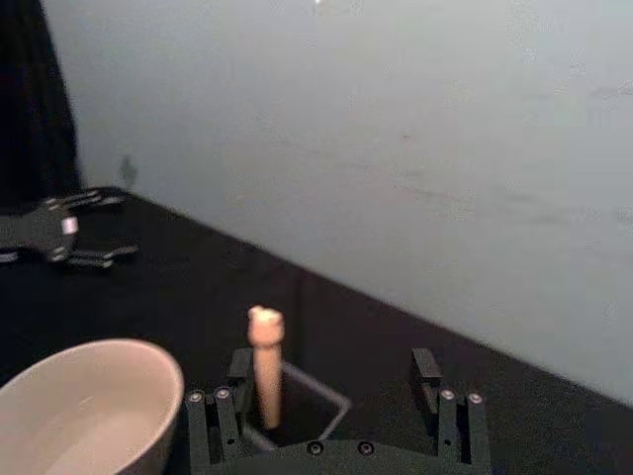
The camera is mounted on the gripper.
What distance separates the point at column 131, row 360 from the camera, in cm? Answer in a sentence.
The point at column 131, row 360 is at a depth of 32.8 cm.
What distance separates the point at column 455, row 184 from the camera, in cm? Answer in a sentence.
The point at column 455, row 184 is at a depth of 42.5 cm.
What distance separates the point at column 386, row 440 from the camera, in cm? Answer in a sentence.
The point at column 386, row 440 is at a depth of 34.1 cm.
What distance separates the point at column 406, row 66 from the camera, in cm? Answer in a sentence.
The point at column 406, row 66 is at a depth of 41.4 cm.
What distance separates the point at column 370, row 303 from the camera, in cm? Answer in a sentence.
The point at column 370, row 303 is at a depth of 51.4 cm.
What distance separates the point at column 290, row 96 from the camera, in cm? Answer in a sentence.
The point at column 290, row 96 is at a depth of 51.5 cm.
